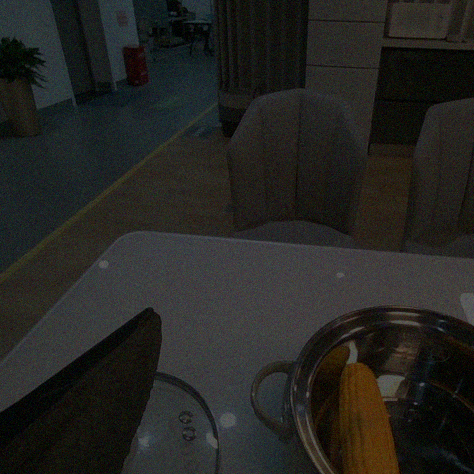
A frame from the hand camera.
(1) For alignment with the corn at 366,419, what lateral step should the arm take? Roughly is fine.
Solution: Right: 6 centimetres
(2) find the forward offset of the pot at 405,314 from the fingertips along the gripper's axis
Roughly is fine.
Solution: 24 centimetres
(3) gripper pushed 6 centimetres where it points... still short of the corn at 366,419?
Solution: Yes
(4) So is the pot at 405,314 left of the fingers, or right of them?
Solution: Right
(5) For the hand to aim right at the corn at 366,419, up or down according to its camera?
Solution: Down
